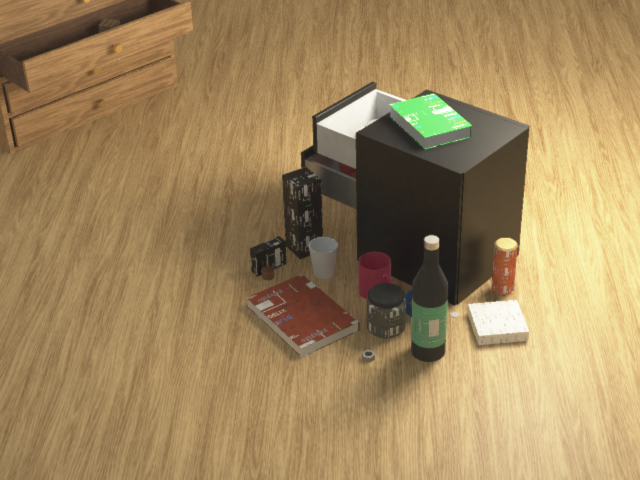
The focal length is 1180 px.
* **camera-nearest of pixel (465, 101) and the cup near (323, 256):** The cup near (323, 256)
* **measured depth of the jar near (386, 310):** 2.63 m
* **estimated depth of pixel (474, 192):** 2.63 m
